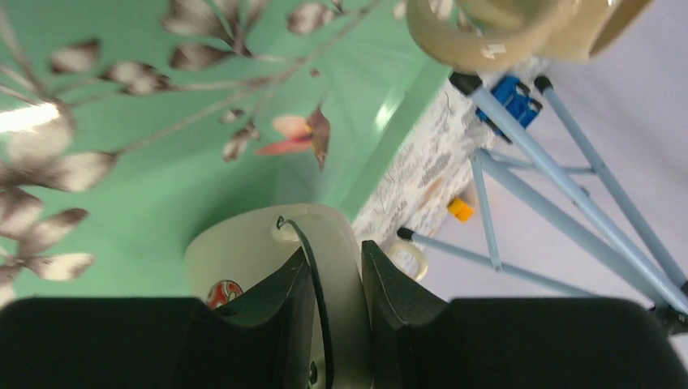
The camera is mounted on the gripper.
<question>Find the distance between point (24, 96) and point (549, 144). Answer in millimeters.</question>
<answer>Around 600 mm.</answer>
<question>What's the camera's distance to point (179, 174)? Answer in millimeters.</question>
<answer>Around 155 mm.</answer>
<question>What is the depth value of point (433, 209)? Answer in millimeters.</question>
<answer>617 mm.</answer>
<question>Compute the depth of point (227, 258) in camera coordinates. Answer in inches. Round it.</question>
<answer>6 in or so.</answer>
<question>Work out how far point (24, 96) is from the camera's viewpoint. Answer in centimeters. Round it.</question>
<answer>Looks like 10 cm.</answer>
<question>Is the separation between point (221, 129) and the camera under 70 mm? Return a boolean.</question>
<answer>False</answer>
